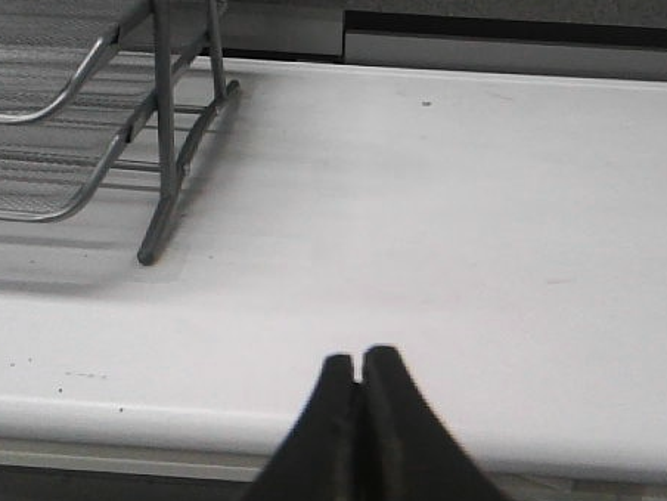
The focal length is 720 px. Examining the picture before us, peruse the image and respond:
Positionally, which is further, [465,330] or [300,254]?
[300,254]

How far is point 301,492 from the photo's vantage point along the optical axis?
76 mm

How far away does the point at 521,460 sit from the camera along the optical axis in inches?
12.72

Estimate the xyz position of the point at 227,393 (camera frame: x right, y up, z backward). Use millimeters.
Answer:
(-50, -68, -351)

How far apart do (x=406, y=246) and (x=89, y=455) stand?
21.5cm

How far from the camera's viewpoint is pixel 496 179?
0.529m

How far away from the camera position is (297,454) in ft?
0.276

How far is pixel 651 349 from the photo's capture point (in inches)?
14.73

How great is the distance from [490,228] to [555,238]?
0.137ft

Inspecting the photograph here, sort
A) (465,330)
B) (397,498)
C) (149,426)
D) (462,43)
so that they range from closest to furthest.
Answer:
(397,498)
(149,426)
(465,330)
(462,43)

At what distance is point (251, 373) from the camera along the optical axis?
0.362 meters

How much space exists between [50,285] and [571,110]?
0.457 m

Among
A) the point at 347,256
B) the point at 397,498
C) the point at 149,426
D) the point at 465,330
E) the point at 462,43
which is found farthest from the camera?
the point at 462,43

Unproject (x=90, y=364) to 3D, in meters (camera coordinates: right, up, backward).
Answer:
(-0.119, -0.055, -0.367)

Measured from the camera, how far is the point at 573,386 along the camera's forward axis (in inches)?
13.89

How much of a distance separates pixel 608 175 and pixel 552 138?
7.0cm

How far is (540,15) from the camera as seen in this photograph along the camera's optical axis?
66.6cm

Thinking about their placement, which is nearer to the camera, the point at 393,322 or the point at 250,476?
the point at 250,476

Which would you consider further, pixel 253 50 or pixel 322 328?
pixel 253 50

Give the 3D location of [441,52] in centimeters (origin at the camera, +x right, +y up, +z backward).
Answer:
(10.7, 19.5, -70.0)

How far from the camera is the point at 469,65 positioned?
705 mm

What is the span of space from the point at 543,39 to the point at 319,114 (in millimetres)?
244

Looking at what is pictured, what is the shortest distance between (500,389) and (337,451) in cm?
28.2
